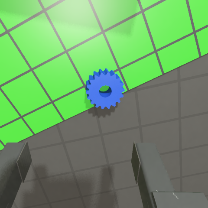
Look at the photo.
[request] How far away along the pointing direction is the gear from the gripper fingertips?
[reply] About 79 millimeters along the axis.
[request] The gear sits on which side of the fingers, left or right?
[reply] I'm going with right.
